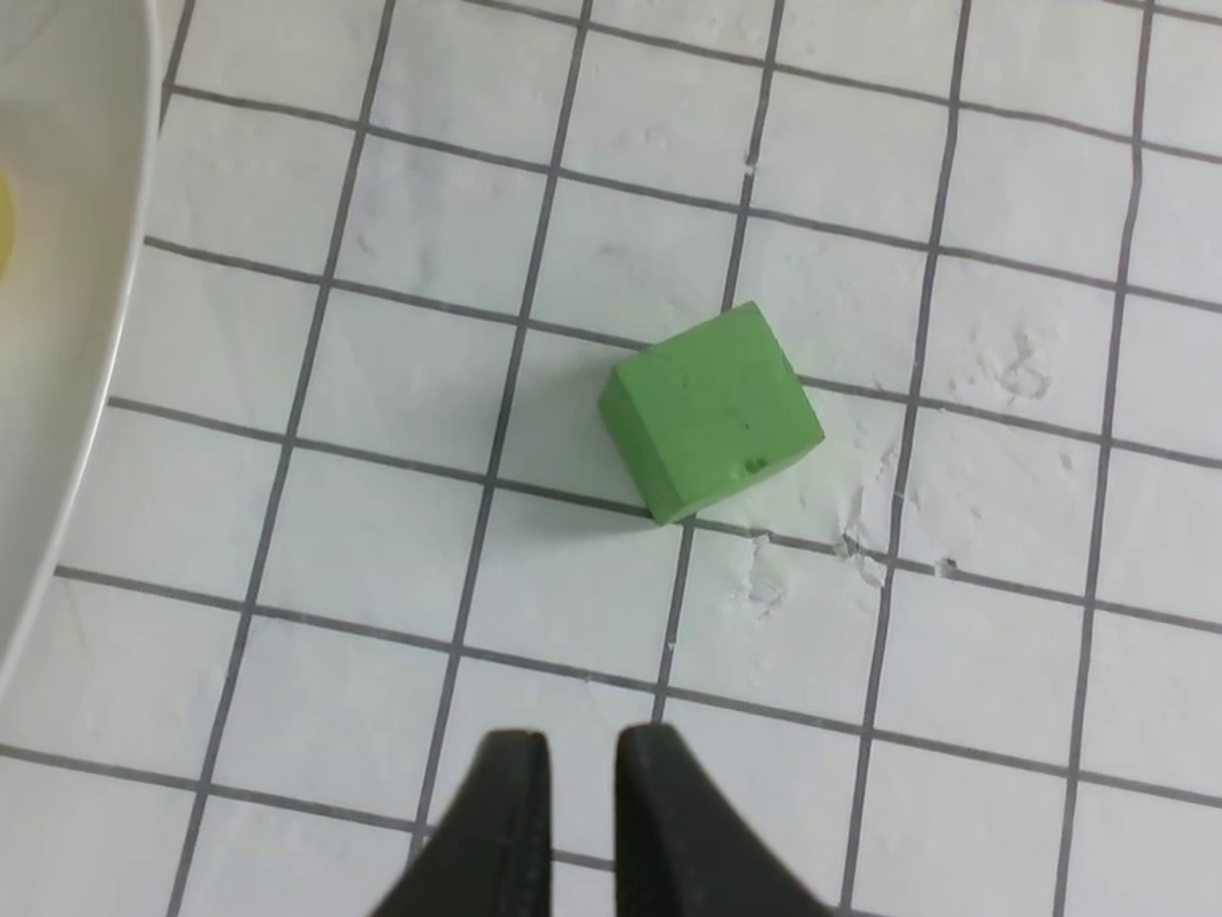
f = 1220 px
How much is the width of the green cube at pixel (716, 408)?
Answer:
about 0.043 meters
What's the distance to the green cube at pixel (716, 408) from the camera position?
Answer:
about 0.255 meters
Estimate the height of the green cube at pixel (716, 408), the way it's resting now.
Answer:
about 0.036 meters
